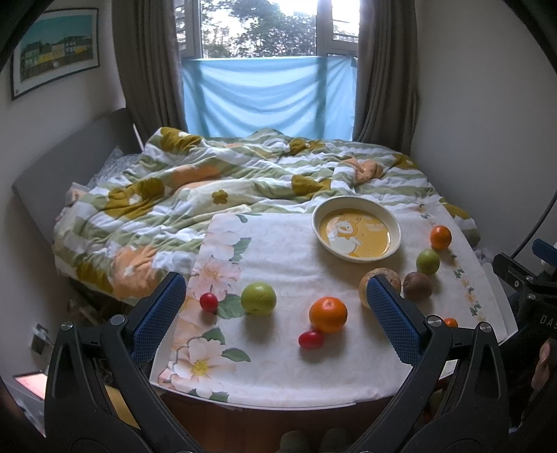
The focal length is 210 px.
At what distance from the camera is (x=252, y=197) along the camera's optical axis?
861 mm

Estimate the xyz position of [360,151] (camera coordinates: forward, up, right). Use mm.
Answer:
(1247, 393, 518)

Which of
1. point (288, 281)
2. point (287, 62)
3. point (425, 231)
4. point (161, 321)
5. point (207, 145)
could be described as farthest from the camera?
point (287, 62)

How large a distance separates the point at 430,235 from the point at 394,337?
0.448 meters

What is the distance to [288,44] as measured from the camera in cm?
118.4

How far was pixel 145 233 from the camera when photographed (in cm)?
72.6

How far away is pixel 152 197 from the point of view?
0.891 m

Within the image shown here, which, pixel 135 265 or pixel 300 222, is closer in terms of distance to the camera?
pixel 300 222

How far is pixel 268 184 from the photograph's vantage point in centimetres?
89.7

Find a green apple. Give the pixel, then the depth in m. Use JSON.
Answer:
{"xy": [258, 299], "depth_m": 0.292}

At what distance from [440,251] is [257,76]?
1523mm

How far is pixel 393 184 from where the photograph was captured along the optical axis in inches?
37.27

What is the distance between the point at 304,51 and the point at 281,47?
0.549 ft

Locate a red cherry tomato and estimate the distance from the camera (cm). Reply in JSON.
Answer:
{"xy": [209, 301], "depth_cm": 31.2}

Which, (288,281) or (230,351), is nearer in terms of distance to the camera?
(230,351)

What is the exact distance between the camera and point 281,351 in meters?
0.268

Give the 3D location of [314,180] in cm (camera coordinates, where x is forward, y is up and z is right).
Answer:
(97.6, 15.3, 16.9)

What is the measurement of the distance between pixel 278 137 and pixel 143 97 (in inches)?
41.09

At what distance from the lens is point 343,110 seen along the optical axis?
4.864 feet
